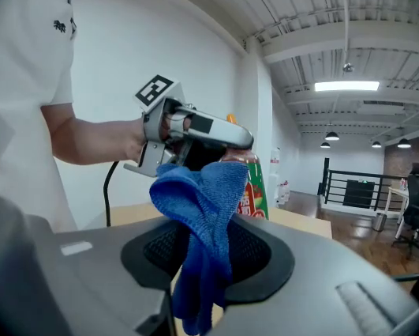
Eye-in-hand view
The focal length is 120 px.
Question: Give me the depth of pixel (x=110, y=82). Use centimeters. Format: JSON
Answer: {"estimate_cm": 49.7}

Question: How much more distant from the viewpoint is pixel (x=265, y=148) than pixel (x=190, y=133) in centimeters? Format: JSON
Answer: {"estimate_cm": 131.2}

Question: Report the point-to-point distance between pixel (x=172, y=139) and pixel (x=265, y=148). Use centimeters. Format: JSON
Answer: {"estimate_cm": 151.1}

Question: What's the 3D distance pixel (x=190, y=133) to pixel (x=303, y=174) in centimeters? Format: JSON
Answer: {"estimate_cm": 619.5}

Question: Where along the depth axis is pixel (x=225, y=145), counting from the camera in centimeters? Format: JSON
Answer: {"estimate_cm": 14.1}

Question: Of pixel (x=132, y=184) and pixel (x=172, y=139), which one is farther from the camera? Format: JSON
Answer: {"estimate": "pixel (x=132, y=184)"}

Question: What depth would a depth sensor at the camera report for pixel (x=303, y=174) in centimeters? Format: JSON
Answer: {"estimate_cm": 461.2}

